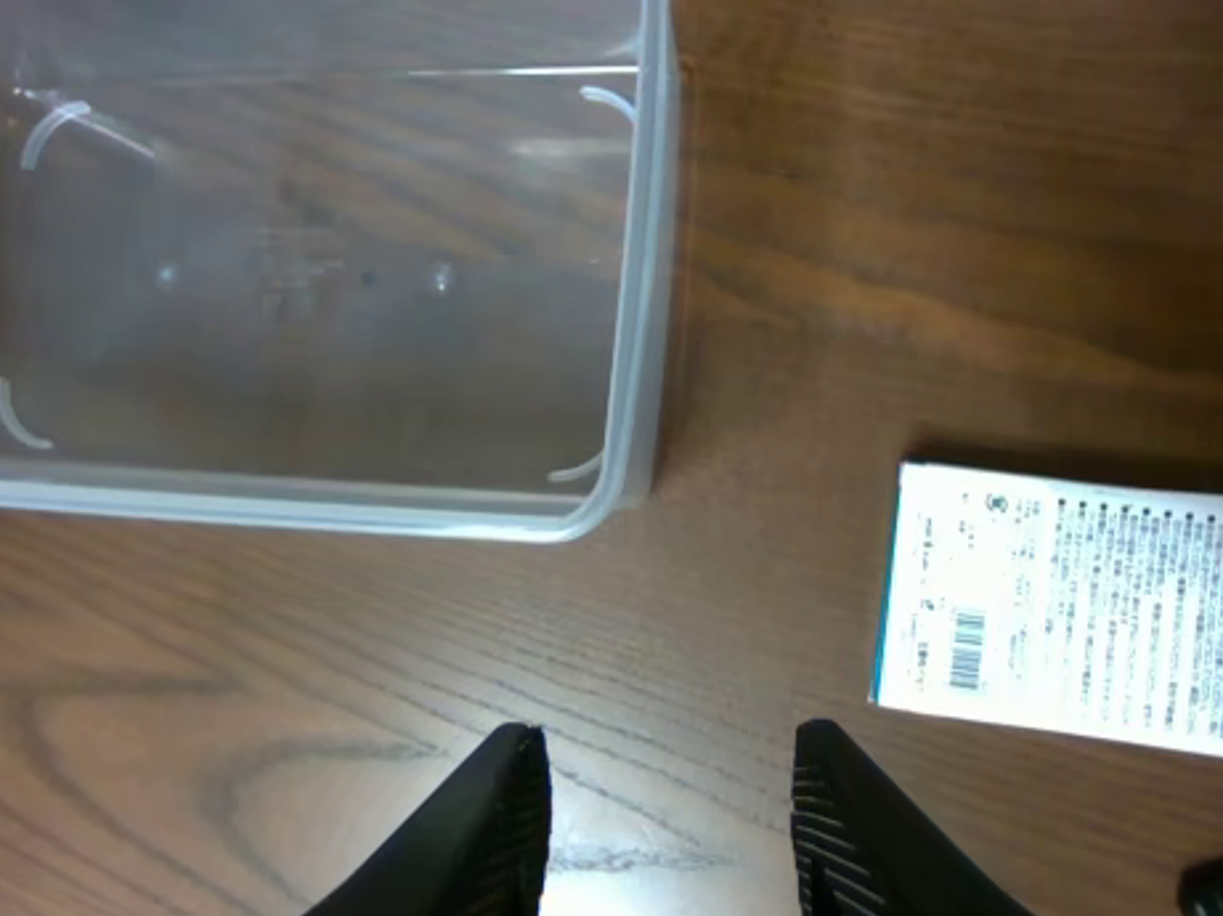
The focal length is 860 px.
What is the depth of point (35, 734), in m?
0.345
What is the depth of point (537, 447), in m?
0.313
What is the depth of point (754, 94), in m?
0.308
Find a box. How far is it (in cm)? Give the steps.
Location: (1160, 619)
Endpoints: (1146, 745), (1181, 495)
Apparent span = sqrt((1181 - 1146)^2 + (745 - 495)^2) = 252 px
True span: about 7.4 cm
Depth = focal length * true span / apparent span = 860 * 7.4 / 252 = 25.3 cm
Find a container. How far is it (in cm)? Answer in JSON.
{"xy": [248, 240], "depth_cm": 34.2}
